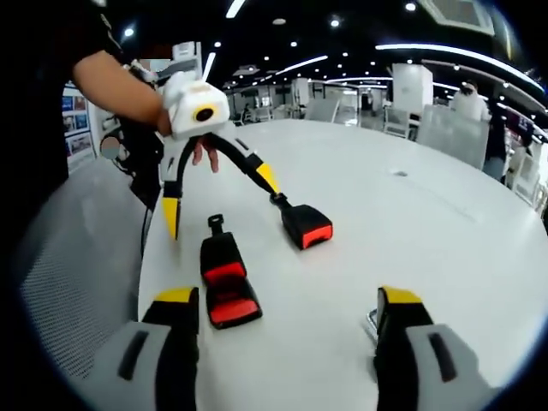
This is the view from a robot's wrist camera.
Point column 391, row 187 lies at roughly 0.358 m from the camera.
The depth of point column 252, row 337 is 0.139 m.
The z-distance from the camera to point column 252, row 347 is 0.131 m.
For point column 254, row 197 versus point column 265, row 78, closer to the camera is point column 254, row 197.
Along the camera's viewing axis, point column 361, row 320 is 0.141 m out.
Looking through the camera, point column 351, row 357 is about 0.111 m away.
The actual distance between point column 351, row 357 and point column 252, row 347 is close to 0.092 m.
